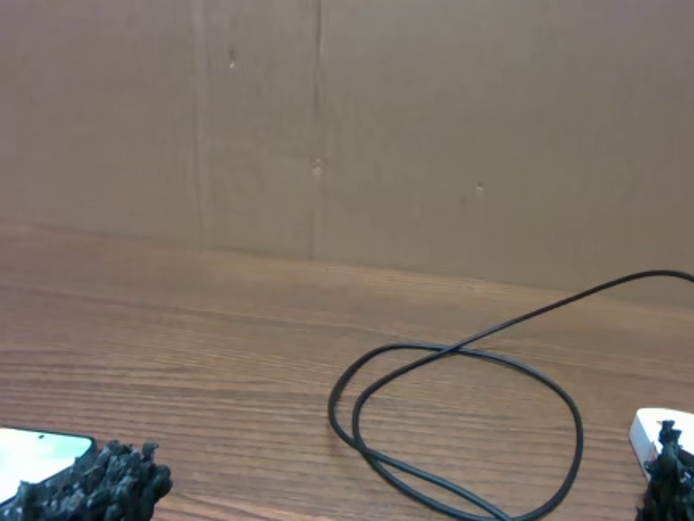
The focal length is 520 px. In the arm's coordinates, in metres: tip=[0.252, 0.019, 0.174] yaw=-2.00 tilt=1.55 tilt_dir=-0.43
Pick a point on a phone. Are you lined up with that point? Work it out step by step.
Phone: at (15, 455)
Where the gripper would land if lowered vertically: below the picture
Error right in the picture ≈ -0.227 m
Error up in the picture ≈ 0.166 m
Picture right, in the arm's axes = (cos(yaw), sin(yaw)) = (cos(-2.00), sin(-2.00)) = (-0.416, -0.909)
Picture up, in the arm's axes = (-sin(yaw), cos(yaw)) = (0.909, -0.416)
Move = error right × picture right + error up × picture up = -0.227 × (-0.416, -0.909) + 0.166 × (0.909, -0.416) = (0.245, 0.137) m
New position = tip + move = (0.252, 0.019) + (0.245, 0.137) = (0.497, 0.156) m
Distance to move = √(0.245² + 0.137²) = 0.281 m
Lined up (within 0.02 m)? 0.281 ≥ 0.02, so no
